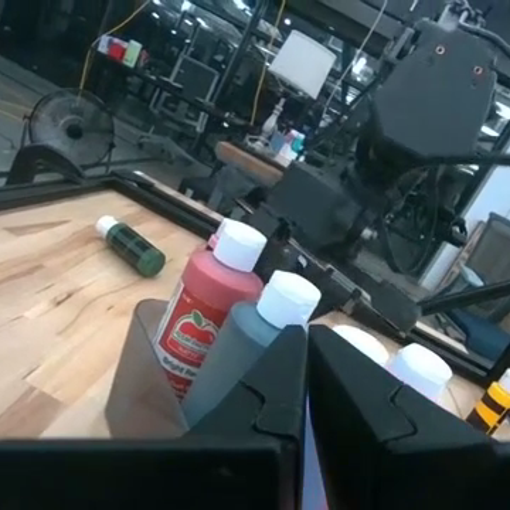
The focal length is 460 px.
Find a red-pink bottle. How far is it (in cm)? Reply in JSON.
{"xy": [220, 282], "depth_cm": 26.1}
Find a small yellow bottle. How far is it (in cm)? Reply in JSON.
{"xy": [497, 403], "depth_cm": 54.1}
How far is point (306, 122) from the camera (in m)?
2.30
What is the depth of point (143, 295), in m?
0.51
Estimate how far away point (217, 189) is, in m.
2.04
